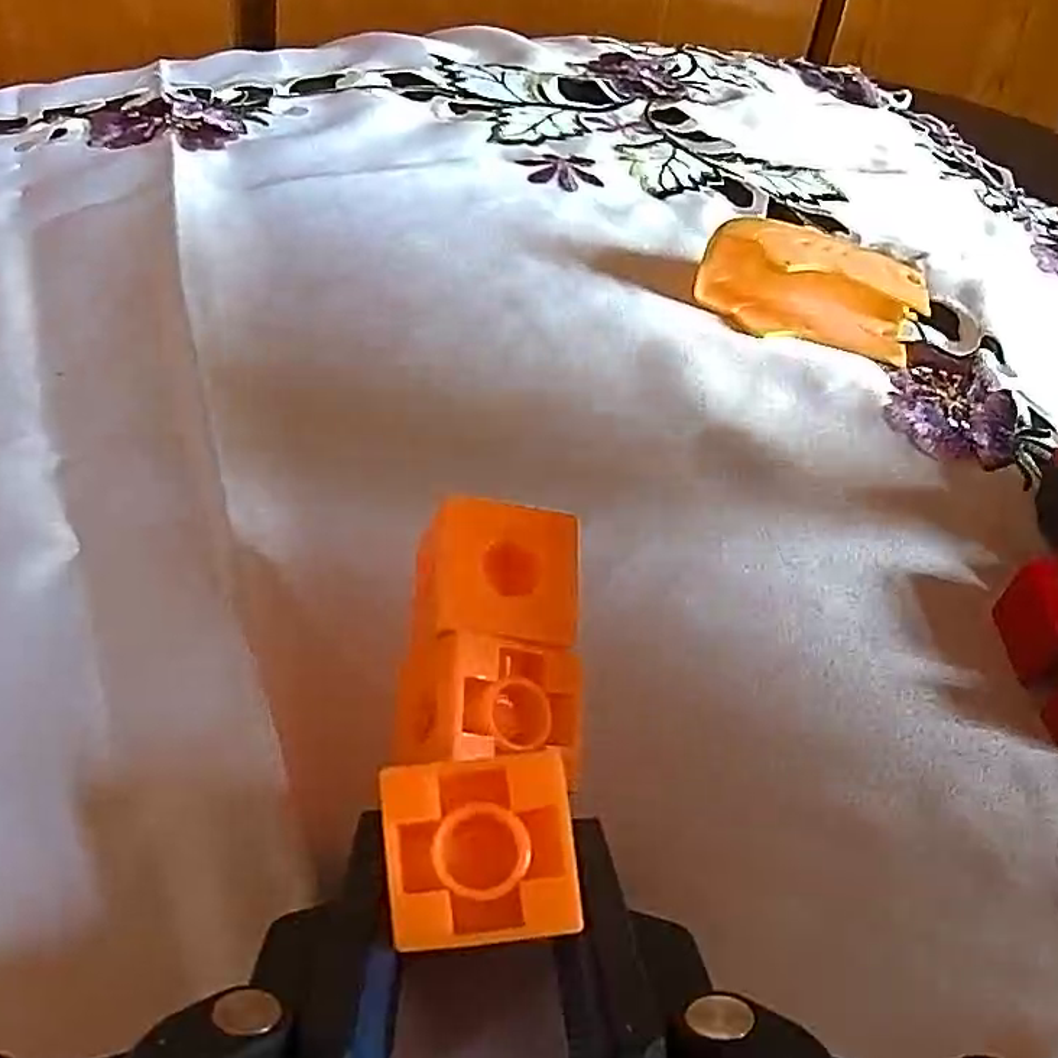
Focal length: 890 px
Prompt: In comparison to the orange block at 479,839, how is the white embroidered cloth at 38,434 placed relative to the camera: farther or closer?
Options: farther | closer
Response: farther

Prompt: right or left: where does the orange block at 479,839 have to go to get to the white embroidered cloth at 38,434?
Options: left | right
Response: left

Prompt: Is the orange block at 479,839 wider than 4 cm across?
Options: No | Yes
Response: No

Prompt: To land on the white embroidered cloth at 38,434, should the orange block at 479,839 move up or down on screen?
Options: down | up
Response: up

